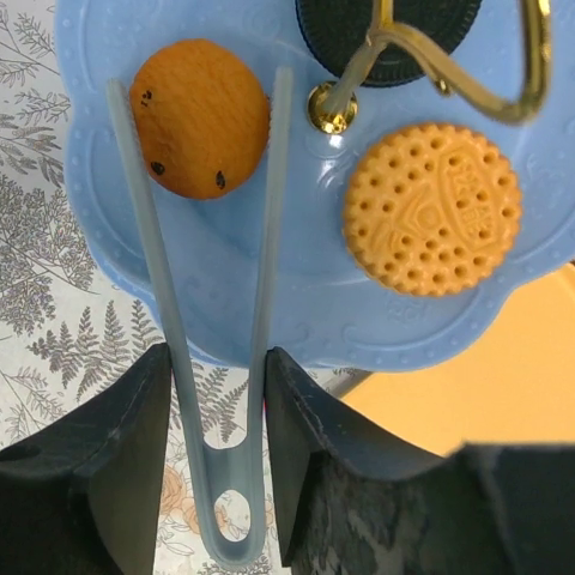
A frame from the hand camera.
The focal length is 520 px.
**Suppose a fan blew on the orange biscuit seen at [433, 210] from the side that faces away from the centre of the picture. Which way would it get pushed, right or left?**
left

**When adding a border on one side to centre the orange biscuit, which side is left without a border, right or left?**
left

